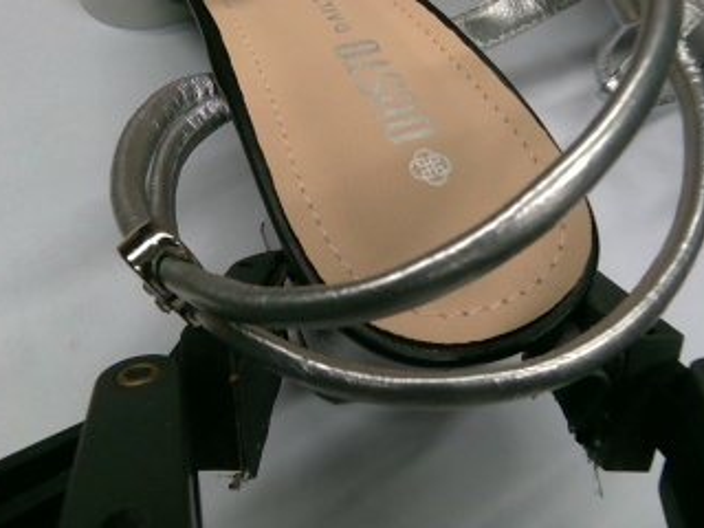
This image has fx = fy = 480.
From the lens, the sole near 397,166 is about 3.1 in away.
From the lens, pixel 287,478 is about 4.1 in away.
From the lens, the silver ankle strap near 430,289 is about 2.0 in away.
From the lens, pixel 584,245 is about 2.9 in away.
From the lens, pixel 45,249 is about 4.8 in away.
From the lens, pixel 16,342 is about 4.4 in away.
